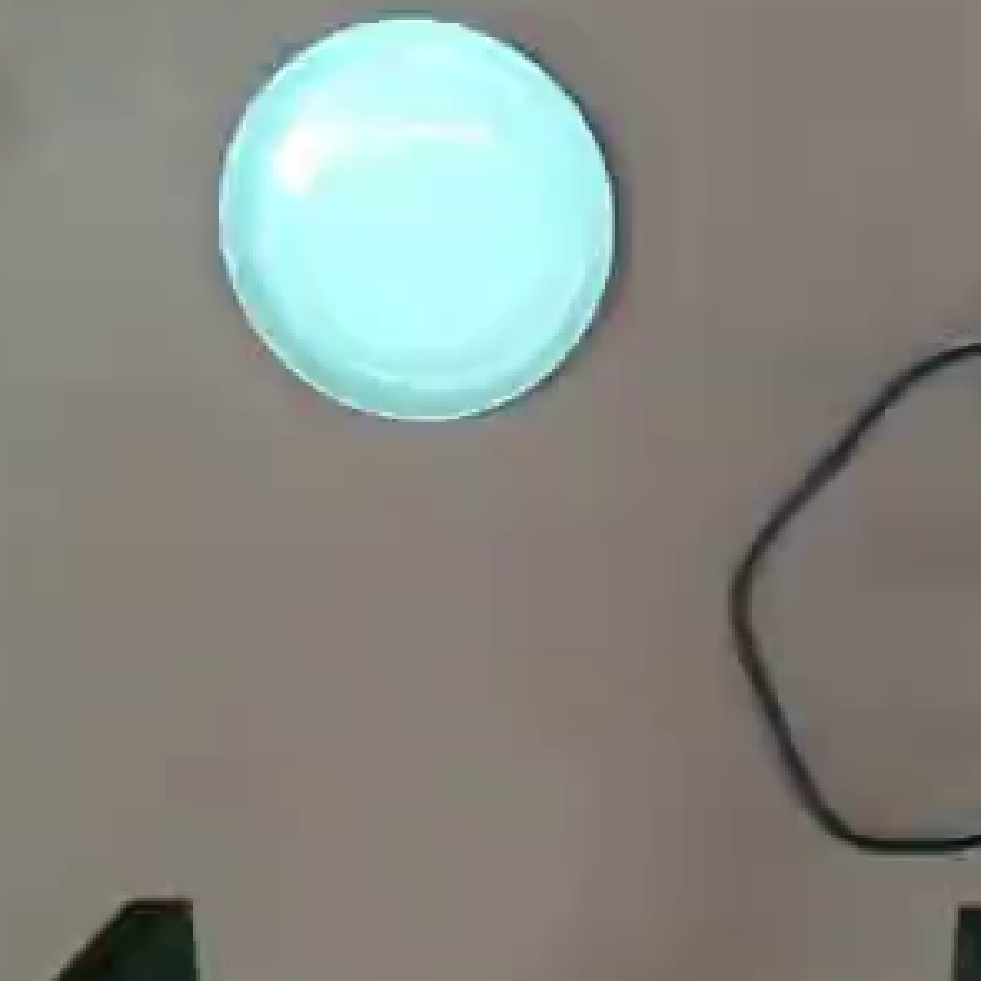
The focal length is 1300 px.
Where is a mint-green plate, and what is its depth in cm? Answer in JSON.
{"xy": [414, 204], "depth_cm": 58.9}
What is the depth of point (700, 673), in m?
0.649
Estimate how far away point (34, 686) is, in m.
0.655
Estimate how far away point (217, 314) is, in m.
0.610
